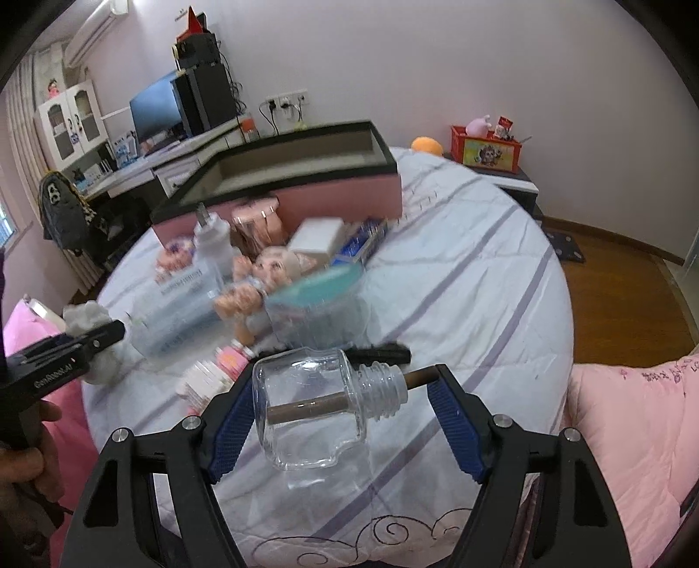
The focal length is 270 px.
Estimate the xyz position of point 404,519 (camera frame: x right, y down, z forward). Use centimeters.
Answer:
(3.0, 10.9, 9.8)

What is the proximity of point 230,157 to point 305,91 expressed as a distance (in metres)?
1.096

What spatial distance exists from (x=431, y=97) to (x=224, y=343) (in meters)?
1.438

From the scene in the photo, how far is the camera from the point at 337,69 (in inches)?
38.85

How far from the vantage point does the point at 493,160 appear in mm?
1006

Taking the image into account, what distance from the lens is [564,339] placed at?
0.476 feet

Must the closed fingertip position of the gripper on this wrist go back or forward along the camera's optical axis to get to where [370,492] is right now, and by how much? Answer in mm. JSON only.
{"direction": "back", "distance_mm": 21}

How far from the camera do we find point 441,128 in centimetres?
113.5

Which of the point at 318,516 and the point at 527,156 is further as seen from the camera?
the point at 527,156

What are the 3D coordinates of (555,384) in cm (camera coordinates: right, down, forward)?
(13.4, 5.4, 12.6)

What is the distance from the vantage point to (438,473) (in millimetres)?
109

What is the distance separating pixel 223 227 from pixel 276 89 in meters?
1.417

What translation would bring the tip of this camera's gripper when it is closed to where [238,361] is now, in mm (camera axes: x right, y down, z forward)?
(-66, 1, 23)

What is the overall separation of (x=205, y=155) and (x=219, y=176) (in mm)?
846

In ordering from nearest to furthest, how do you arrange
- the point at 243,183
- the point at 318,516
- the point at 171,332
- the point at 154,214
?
the point at 318,516
the point at 171,332
the point at 154,214
the point at 243,183

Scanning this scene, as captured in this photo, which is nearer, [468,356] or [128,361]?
[468,356]

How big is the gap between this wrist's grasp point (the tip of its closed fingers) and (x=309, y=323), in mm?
34

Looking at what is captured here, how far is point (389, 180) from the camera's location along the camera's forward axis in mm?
233

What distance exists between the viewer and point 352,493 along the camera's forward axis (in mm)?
109

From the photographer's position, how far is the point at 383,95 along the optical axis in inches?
41.87

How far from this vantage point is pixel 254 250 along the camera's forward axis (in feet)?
0.774

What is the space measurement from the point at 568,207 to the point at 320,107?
161.9 cm

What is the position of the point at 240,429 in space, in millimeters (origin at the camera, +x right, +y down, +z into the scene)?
(-36, 45, 81)

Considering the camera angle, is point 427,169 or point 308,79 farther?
point 308,79

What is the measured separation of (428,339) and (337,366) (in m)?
0.077

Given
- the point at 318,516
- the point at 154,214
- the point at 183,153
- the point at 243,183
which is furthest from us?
the point at 183,153

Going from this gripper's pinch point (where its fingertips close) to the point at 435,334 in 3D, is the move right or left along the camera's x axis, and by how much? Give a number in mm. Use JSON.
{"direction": "right", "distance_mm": 57}
